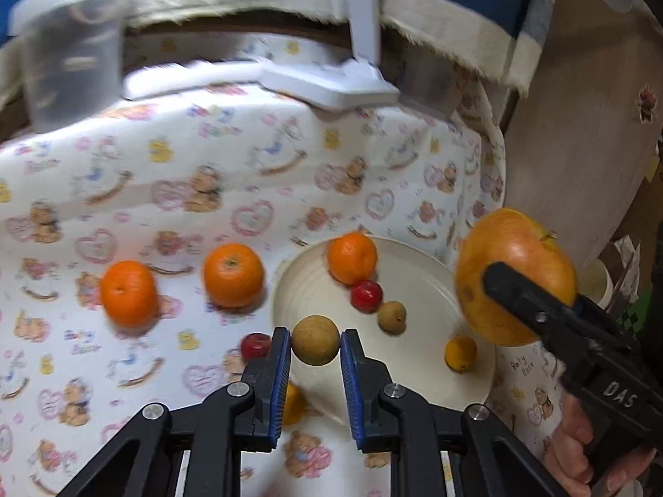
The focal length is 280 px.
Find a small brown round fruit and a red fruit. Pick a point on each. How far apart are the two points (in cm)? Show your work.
Small brown round fruit: pixel (314, 337), depth ≈ 11.5 cm
Red fruit: pixel (365, 296), depth ≈ 22.7 cm
Offset across the image ≈ 4.3 cm
Depth offset = 22.7 − 11.5 = 11.2 cm
Straight-line distance = √(offset across the image² + depth offset²) = √(4.3² + 11.2²) = 12.0 cm
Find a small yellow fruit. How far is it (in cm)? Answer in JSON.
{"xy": [459, 353], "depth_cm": 19.4}
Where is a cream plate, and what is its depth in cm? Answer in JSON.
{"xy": [414, 279], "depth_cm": 26.8}
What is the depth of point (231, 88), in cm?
18.2
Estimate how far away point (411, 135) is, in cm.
24.5
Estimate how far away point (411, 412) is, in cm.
6.5
